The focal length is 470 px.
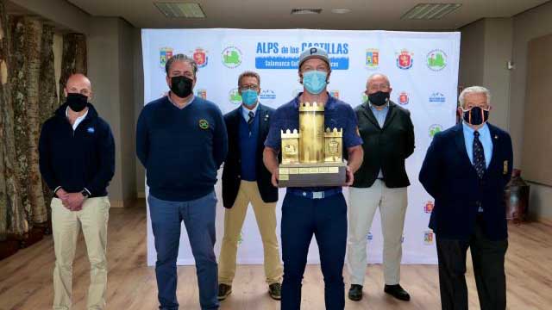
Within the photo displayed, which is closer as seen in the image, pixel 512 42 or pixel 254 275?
pixel 254 275

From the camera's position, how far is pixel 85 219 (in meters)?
2.76

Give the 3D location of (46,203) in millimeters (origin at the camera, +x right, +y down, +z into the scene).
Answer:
(-2816, 597, 5699)

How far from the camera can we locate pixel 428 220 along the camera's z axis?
4.26 metres

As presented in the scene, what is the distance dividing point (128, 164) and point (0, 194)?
309 cm

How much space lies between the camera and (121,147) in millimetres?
7336

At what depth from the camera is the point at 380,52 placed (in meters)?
4.12

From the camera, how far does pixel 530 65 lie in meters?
6.56

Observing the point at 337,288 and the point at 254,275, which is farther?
the point at 254,275

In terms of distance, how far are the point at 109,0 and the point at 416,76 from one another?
13.6ft

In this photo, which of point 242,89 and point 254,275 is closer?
point 242,89

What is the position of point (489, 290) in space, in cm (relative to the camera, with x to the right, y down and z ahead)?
(113, 72, 247)

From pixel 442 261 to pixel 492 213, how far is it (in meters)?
0.38

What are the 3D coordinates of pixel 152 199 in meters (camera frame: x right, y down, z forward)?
(-0.74, 0.27, 2.79)

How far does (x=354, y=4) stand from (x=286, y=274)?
489cm

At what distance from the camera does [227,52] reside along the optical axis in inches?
159

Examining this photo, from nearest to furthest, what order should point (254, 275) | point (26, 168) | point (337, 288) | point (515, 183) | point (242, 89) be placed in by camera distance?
1. point (337, 288)
2. point (242, 89)
3. point (254, 275)
4. point (26, 168)
5. point (515, 183)

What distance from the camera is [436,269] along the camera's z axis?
4125mm

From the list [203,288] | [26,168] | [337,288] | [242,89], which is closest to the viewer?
[337,288]

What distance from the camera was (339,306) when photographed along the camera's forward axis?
2352 mm

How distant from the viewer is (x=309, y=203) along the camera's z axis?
2.27m

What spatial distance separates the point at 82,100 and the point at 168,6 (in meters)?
4.05

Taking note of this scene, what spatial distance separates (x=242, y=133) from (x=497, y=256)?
6.07 ft
